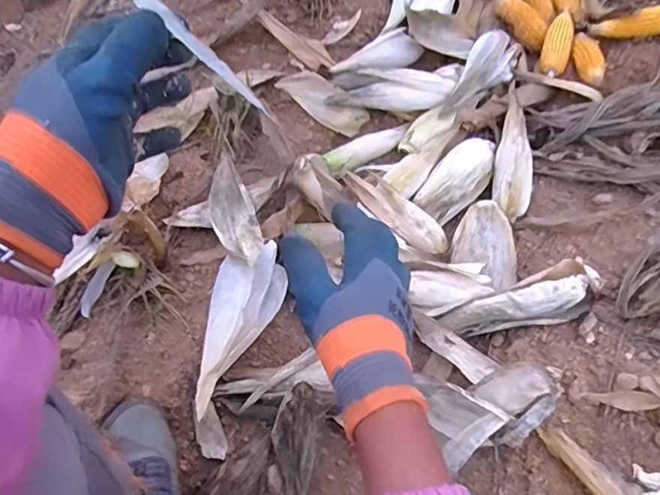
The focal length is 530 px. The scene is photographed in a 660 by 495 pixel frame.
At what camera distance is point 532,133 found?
920mm

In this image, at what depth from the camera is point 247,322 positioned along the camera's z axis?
0.72 m

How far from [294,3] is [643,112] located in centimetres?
62.8

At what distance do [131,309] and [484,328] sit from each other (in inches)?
19.46

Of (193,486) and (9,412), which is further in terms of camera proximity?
(193,486)

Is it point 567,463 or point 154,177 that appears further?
point 154,177

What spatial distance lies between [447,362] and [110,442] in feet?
1.49

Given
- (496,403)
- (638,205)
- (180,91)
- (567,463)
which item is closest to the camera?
(180,91)

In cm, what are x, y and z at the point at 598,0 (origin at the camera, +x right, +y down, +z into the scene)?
(51.6, -47.6, 102.7)

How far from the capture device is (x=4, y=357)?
0.813 feet

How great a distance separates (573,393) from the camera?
2.234 ft

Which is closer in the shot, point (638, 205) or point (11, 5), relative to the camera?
point (638, 205)

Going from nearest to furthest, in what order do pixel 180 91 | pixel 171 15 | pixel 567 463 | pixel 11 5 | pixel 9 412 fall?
pixel 9 412 → pixel 171 15 → pixel 180 91 → pixel 567 463 → pixel 11 5

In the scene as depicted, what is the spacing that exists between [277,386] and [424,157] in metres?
0.43

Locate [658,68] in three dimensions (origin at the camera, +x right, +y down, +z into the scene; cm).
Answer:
(56.3, -30.7, 91.5)

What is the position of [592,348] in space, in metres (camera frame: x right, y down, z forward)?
(0.347, 0.133, 0.704)

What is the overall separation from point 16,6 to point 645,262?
1.29 metres

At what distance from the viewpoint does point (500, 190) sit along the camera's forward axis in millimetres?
852

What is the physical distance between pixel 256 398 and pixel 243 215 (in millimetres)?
255

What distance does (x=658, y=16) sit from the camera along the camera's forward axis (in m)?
0.93

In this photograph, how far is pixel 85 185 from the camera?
274mm

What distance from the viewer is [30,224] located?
0.27 m

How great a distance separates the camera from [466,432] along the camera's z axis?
26.26 inches
